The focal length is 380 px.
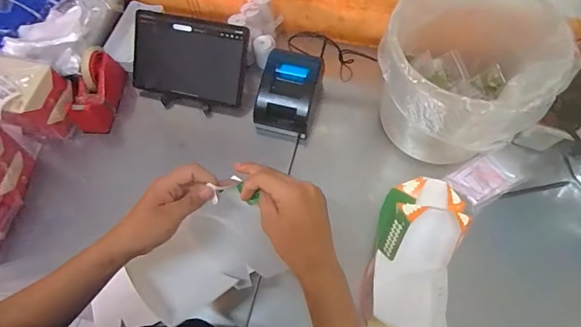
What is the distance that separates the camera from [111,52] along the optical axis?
84.7cm

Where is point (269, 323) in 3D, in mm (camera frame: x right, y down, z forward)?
(-35, 267, 643)

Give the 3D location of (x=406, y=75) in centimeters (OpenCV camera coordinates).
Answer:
(16.8, -12.8, 55.8)

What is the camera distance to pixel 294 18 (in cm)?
88.9

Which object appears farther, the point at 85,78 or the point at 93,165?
the point at 93,165

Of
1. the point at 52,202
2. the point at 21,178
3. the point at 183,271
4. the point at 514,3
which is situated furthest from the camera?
the point at 52,202

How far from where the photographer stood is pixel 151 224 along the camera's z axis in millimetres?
457

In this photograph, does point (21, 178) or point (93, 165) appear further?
point (93, 165)

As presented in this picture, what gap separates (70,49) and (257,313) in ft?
2.109

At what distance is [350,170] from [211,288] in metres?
0.456

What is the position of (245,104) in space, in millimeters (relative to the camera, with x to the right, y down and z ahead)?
(-97, -126, 824)

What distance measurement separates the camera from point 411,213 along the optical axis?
53.1 centimetres

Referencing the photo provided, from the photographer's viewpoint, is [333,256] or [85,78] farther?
[85,78]

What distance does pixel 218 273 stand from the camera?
21.74 inches

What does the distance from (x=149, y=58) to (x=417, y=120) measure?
559mm

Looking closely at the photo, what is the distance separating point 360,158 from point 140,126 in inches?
20.69

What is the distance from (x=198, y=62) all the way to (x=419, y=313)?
0.619 m

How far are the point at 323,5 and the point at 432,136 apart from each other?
0.391m

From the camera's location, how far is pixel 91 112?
78.8 centimetres

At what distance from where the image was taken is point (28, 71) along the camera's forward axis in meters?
0.742

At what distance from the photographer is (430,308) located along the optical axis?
0.576 metres

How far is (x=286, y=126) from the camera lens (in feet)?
2.537

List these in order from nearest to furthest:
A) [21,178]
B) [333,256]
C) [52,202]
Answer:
1. [333,256]
2. [21,178]
3. [52,202]
